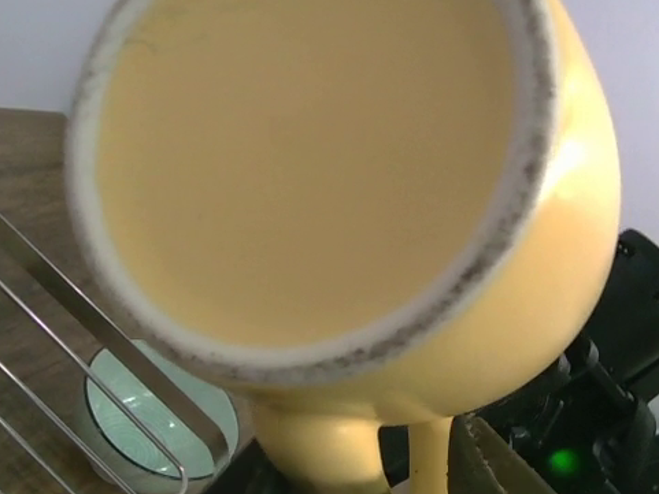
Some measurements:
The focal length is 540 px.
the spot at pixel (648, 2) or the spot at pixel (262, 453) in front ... spot at pixel (262, 453)
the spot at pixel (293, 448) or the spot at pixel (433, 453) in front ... spot at pixel (293, 448)
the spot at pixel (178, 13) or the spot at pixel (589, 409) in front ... spot at pixel (178, 13)
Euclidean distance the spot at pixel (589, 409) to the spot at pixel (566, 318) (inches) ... 8.5
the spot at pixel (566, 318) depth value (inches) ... 2.4
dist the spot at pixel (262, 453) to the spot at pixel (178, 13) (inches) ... 2.3
